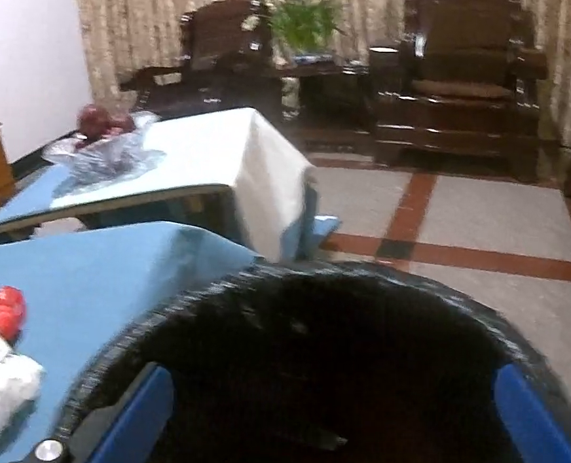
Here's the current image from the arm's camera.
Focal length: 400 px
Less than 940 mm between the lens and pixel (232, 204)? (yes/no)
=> Yes
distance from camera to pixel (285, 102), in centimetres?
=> It's 248.0 cm away.
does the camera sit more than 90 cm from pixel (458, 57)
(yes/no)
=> Yes
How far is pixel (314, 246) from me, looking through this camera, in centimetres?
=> Roughly 132.0 cm.
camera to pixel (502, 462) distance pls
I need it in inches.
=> I'd estimate 8.4 in.
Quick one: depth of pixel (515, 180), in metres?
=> 1.653 m or so.
